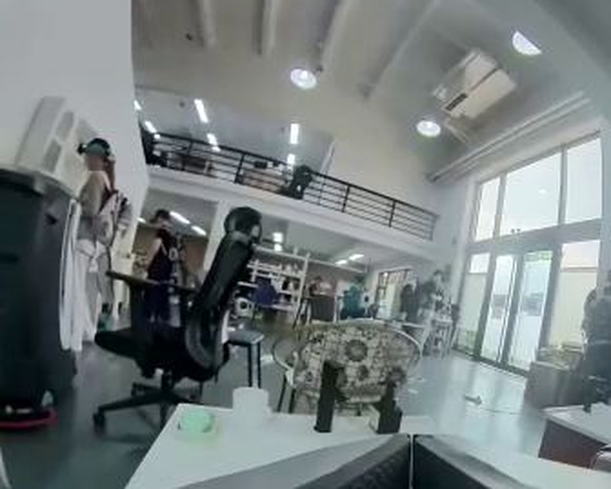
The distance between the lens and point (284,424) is 598 millimeters.
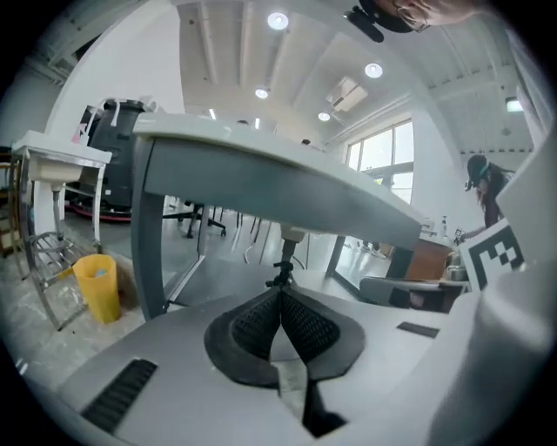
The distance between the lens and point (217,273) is 429 millimeters.
